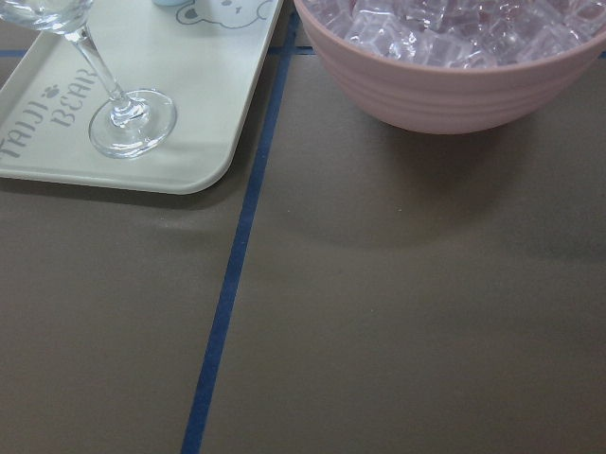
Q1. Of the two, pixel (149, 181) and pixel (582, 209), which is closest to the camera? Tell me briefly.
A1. That would be pixel (582, 209).

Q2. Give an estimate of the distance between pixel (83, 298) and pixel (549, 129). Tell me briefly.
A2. They're about 13.1 inches apart.

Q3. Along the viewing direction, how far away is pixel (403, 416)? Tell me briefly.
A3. I'd say 9.0 inches.

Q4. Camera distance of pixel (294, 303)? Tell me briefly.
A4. 10.4 inches from the camera.

